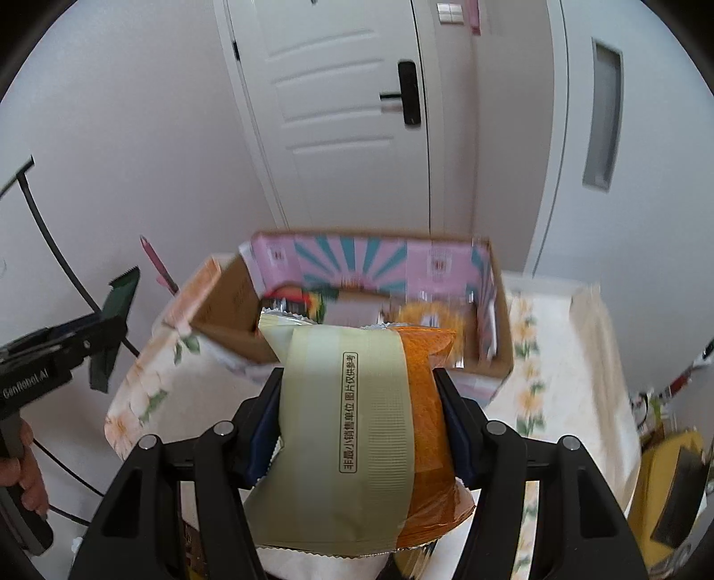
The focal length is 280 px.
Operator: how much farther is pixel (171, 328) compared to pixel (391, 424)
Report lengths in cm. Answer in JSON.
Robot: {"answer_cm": 31.1}
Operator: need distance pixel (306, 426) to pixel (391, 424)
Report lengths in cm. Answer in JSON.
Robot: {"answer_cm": 2.8}
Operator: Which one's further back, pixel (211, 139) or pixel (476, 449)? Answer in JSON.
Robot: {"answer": "pixel (211, 139)"}
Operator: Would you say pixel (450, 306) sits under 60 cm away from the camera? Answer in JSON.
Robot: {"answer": true}
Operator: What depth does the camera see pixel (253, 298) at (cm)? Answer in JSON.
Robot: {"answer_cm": 36.3}
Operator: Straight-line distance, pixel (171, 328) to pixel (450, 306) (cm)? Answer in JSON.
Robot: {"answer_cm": 44.6}
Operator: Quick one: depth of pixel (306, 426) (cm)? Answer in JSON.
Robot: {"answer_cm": 8.3}
